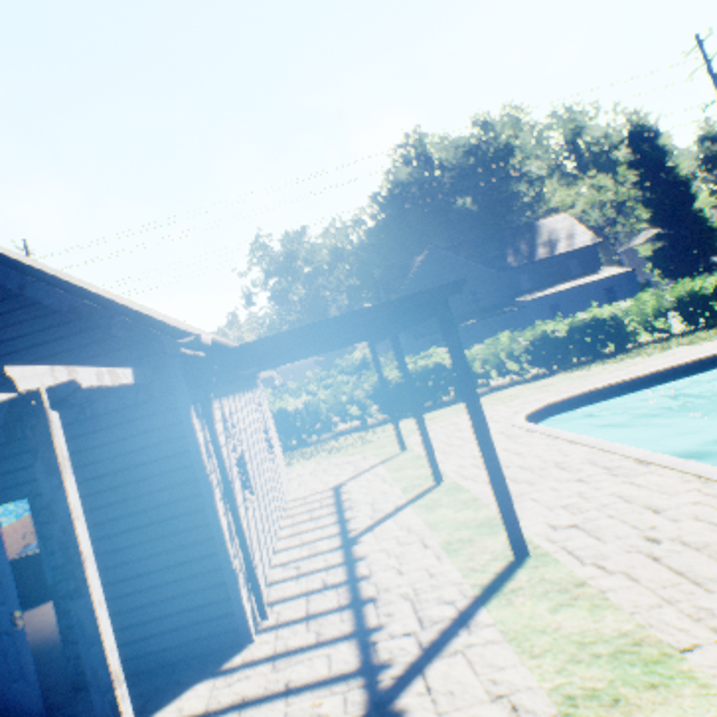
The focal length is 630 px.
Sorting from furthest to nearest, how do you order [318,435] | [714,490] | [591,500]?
1. [318,435]
2. [591,500]
3. [714,490]

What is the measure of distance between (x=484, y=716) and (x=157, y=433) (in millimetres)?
4212

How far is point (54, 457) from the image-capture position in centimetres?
386

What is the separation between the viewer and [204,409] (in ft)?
25.0

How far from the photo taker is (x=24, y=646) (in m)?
6.32

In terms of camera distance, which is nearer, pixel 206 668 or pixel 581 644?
pixel 581 644

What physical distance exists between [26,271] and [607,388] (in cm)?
1616

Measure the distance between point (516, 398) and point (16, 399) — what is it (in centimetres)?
1905

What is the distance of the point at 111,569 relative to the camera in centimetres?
698

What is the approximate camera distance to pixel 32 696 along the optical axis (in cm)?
633

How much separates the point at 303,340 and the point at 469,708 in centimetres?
459

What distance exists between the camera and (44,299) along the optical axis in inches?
259

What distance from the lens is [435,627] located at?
6364mm

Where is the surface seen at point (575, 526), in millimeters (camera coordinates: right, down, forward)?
(2521, 1968, 8136)

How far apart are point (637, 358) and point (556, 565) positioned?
17.7 metres

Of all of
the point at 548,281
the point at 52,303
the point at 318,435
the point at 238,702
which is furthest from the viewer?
the point at 548,281

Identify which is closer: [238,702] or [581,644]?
[581,644]

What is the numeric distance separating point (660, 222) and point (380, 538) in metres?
52.3

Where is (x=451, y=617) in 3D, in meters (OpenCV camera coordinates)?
(0.84, 2.48, 6.49)

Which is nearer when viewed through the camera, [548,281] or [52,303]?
[52,303]

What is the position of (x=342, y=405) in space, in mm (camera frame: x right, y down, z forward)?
(-783, 1836, 25729)

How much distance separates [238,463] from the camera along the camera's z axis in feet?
33.2

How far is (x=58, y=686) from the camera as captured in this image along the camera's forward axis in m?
7.20
